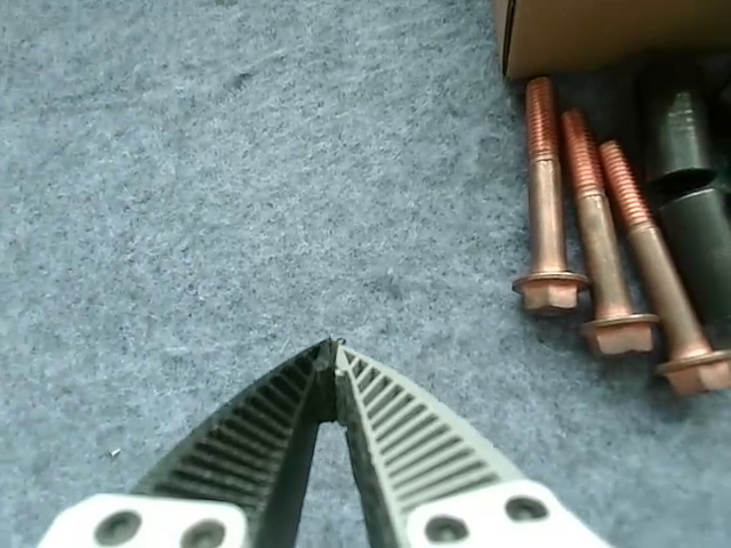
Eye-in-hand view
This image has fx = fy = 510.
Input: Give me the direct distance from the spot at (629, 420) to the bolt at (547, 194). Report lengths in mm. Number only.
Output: 67
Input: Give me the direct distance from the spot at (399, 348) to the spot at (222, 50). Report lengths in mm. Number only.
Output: 130
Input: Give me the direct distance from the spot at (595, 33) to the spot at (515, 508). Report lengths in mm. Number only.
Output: 129
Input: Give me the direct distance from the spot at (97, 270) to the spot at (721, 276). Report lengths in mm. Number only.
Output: 196
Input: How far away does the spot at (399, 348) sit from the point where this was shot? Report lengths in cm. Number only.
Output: 15.9
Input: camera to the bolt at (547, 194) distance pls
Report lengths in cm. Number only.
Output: 15.1
